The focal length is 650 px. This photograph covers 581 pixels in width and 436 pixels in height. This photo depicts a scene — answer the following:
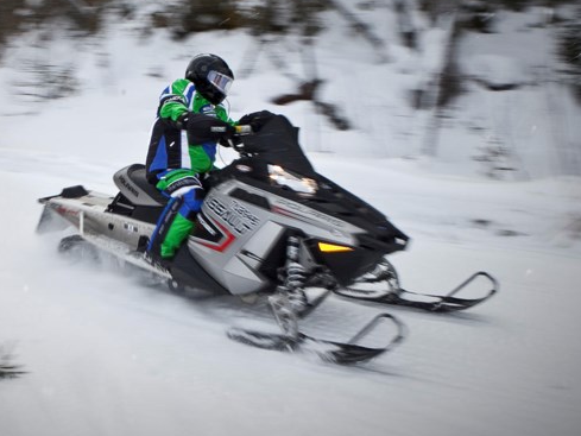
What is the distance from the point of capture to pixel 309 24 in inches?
420

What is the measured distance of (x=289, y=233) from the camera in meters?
3.73

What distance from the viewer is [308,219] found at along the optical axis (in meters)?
3.64

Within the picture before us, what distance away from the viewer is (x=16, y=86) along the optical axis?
12.5 meters

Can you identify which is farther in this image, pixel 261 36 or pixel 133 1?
pixel 133 1

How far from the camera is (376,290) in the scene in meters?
4.45

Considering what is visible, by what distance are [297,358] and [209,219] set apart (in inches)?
40.4

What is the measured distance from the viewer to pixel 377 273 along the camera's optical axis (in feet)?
14.4

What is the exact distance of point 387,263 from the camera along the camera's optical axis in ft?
13.7

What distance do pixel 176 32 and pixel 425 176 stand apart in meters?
6.64

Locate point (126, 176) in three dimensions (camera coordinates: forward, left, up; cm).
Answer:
(465, 121, 30)

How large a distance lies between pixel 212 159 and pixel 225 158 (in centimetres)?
447

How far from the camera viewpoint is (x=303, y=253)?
12.3 feet

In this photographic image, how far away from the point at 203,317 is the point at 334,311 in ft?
2.77

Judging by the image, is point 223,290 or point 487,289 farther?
point 487,289

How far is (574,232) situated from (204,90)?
11.3ft

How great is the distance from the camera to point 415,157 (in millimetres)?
8256

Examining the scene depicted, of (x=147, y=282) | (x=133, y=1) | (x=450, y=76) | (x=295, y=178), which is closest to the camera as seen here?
(x=295, y=178)

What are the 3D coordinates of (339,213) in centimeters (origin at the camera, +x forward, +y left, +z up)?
(362, -25, 3)

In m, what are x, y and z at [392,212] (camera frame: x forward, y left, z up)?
(6.41, -0.94, 0.07)

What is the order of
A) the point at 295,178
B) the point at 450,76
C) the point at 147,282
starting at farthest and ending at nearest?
the point at 450,76 → the point at 147,282 → the point at 295,178

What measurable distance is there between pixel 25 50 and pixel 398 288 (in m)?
12.0

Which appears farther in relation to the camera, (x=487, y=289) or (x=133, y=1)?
(x=133, y=1)
